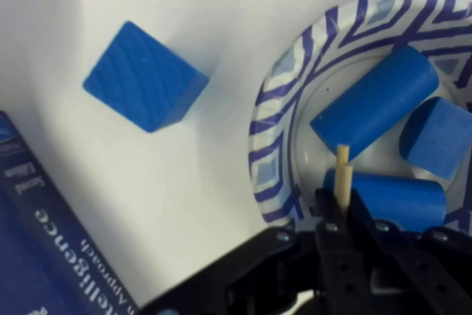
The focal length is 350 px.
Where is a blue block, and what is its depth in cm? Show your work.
Position in the image: (142, 80)
Endpoints: (122, 114), (169, 49)
Size in the image = sqrt((169 - 122)^2 + (114 - 49)^2) = 80 px
Actual size ≈ 2.9 cm
Depth = focal length * actual size / size in the image = 350 * 2.9 / 80 = 12.7 cm
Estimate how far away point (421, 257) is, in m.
0.101
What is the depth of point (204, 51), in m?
0.181
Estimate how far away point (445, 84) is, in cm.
19.2
